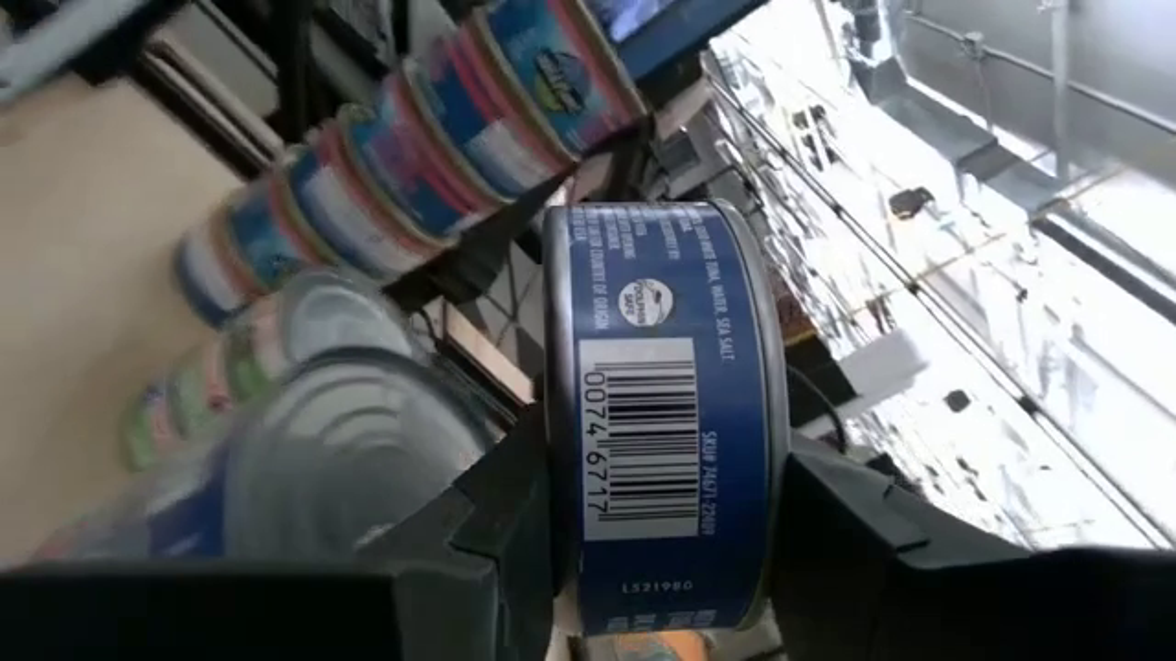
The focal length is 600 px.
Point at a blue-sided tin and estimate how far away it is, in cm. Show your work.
Location: (667, 397)
Endpoints: (547, 422), (786, 409)
Size in pixels = sqrt((786 - 547)^2 + (422 - 409)^2) = 239 px
Actual size: about 3.5 cm
Distance = focal length * actual size / size in pixels = 600 * 3.5 / 239 = 8.8 cm
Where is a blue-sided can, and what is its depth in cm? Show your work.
Location: (487, 116)
Endpoints: (433, 42), (538, 184)
Size in pixels = sqrt((538 - 433)^2 + (184 - 42)^2) = 177 px
Actual size: about 7.8 cm
Distance = focal length * actual size / size in pixels = 600 * 7.8 / 177 = 26.4 cm
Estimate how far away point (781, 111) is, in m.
4.436
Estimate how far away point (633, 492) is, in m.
0.084
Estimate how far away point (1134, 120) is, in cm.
283.5
